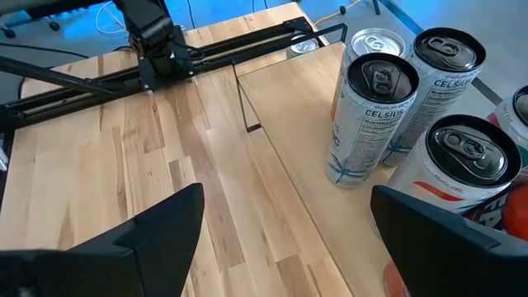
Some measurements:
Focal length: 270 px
Rotating the picture 90 degrees counterclockwise, which would sit farther left, the silver can at column 380, row 79 or the white can at column 460, row 165?

The silver can.

Suppose the wrist-camera picture is spun 180 degrees. Of the white can at column 460, row 165 or the silver can at column 380, row 79, which ends up closer to the image's bottom?

The silver can.

To keep a tool well away from the silver can at column 380, row 79, on which side of the white can at column 460, row 165 should it wait, right or left in the image?

Right.

Which direction in the camera image, left or right, would you advise sending the gripper so it ends up nearer the white can at column 460, row 165?

Right.

